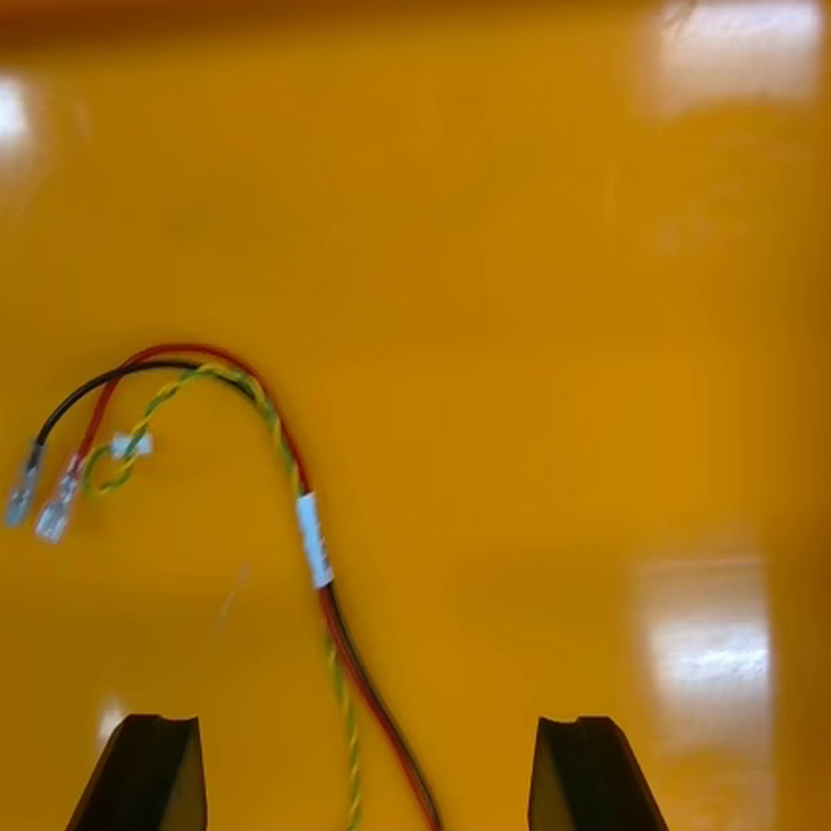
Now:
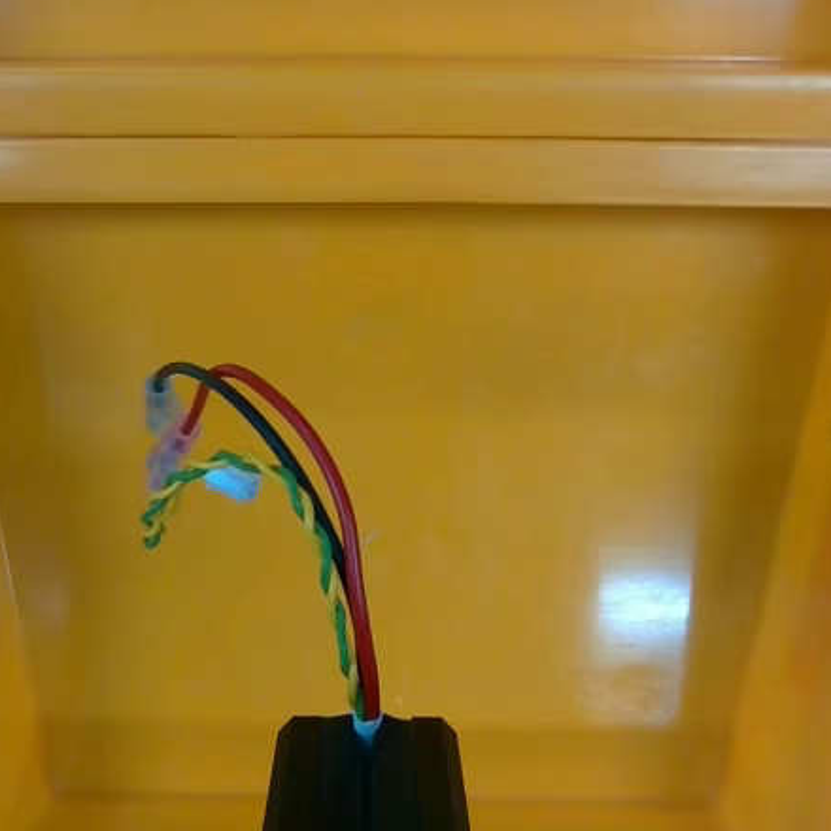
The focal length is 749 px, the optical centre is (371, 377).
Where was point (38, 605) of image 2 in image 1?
out of view
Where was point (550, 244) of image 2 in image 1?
[476, 57]
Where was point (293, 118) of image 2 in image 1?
out of view
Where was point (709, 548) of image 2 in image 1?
[793, 551]
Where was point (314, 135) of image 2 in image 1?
out of view
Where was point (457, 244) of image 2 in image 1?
[327, 71]
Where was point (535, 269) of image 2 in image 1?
[457, 101]
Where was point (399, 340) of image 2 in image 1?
[255, 243]
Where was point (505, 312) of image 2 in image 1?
[418, 180]
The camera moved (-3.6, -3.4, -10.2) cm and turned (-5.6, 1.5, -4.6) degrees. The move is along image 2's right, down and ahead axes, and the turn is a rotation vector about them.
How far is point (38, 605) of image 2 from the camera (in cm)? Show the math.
In image 1: out of view, so can't triangulate
Estimated depth ≈ 30.0 cm
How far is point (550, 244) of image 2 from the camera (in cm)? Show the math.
In image 1: (476, 57)
Lens distortion: small
Corrected for the turn = (476, 57) rotated by (5.6, -1.5, 4.6) degrees = (490, -23)
Shift in y = -23 − 244 = -267 px
Pixels from centre = -23 − 377 = -400 px
Depth = (focal length × move down − pixels from centre × move ahead) ÷ shift = (749 × (-3.4) − (-400) × (-10.2)) ÷ (-267) = (-2546.6 − 4080) ÷ (-267) = -6626.6 ÷ (-267) = 24.8 cm
